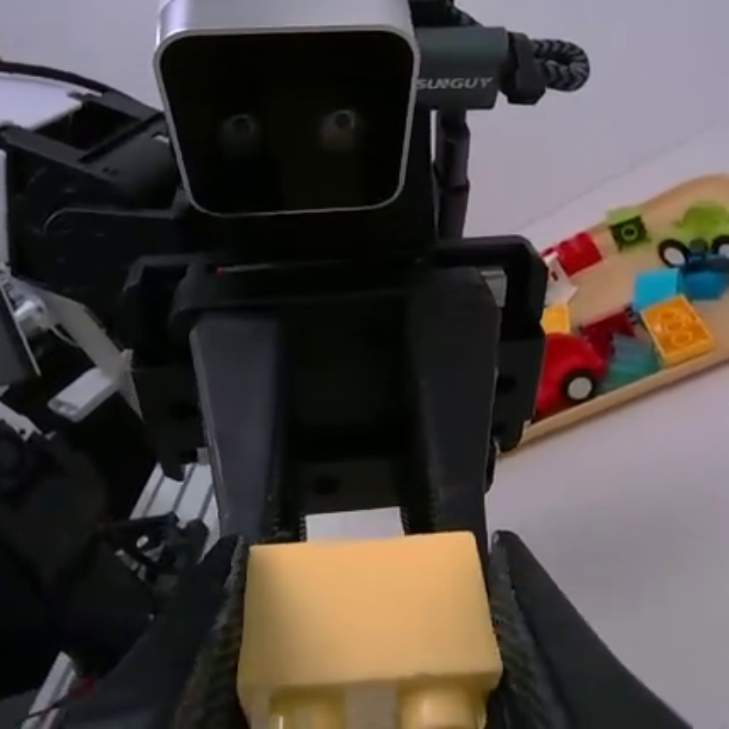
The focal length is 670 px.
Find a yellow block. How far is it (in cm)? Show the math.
Pixel: (367, 617)
Opposite edges: (243, 630), (493, 630)
Size in pixels = 493 − 243 = 250 px
Physical size ≈ 3.0 cm
Distance from the camera = focal length × physical size / size in pixels = 670 × 3.0 / 250 = 8.0 cm
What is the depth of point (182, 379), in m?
0.168
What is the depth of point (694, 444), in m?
0.395
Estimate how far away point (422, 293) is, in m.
0.146
